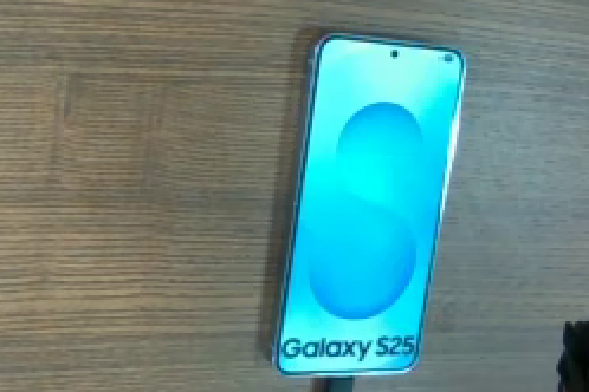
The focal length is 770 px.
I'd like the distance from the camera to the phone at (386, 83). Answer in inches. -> 12.5 inches.
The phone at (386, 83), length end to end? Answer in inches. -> 5.7 inches.
